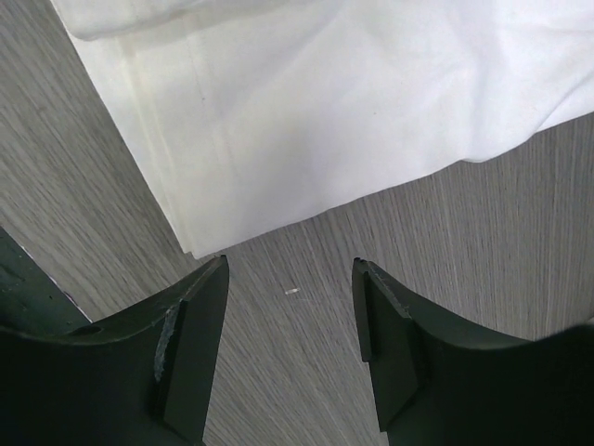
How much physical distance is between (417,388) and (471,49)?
154 millimetres

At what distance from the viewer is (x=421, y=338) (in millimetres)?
73

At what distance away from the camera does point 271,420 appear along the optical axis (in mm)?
252

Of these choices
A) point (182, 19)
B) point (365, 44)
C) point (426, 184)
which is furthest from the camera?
point (426, 184)

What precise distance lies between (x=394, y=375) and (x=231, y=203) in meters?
0.100

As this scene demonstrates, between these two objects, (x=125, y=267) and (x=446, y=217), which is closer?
(x=125, y=267)

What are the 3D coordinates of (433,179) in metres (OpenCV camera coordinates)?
(0.077, -0.024, 0.206)

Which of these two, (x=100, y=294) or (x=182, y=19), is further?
(x=100, y=294)

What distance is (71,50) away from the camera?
0.128 metres

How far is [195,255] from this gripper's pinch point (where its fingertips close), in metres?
0.045

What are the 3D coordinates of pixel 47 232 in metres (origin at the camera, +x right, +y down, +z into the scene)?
(-0.106, 0.004, 0.152)

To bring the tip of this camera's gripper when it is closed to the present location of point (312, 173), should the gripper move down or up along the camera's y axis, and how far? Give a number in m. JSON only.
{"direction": "up", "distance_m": 0.041}

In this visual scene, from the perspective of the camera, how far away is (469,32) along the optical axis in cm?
16.2

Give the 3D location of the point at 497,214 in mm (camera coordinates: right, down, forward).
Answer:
(129, -6, 235)

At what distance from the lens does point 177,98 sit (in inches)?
5.51

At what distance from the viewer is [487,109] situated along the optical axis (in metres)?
0.177

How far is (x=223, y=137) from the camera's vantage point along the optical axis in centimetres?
15.1

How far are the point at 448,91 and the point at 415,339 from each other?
5.18 inches

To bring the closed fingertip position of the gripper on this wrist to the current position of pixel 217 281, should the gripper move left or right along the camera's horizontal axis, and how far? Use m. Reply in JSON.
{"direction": "left", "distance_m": 0.025}

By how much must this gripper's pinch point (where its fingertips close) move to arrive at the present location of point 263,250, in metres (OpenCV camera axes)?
(-0.016, -0.004, 0.041)

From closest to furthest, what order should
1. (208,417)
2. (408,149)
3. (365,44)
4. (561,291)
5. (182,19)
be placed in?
(182,19)
(365,44)
(408,149)
(208,417)
(561,291)

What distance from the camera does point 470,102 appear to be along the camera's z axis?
0.558ft

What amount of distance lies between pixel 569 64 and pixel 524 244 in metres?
0.122

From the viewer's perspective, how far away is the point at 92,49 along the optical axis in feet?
0.414

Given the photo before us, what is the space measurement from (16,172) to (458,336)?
0.161m

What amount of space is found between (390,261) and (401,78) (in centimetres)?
10.8
